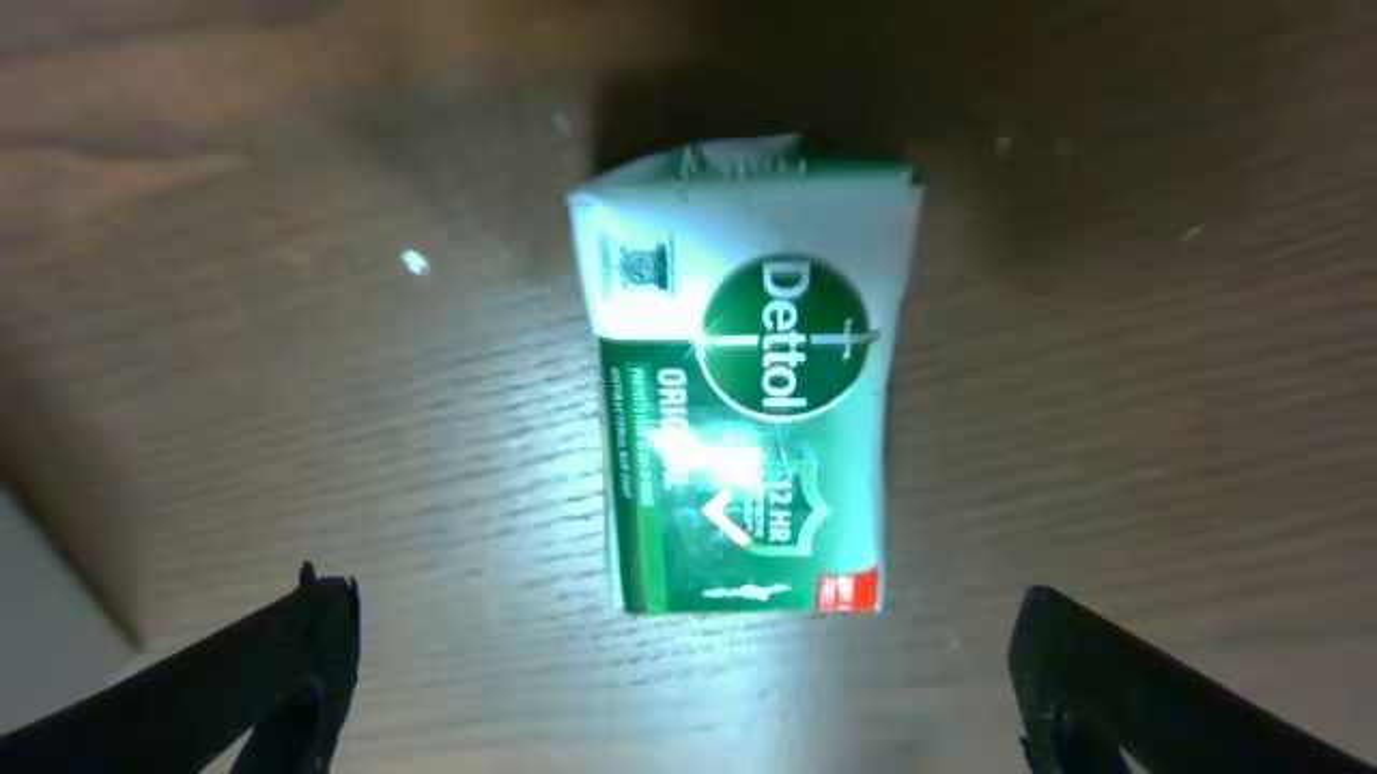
**I'm about to grab the green packet at (743, 235). How wide is it?
(a) 2.9 centimetres
(b) 4.8 centimetres**
b

**If you measured the green packet at (743, 235) with a tape, what would you get along its longest side?
(a) 5.0 centimetres
(b) 2.9 centimetres
(c) 8.6 centimetres**
c

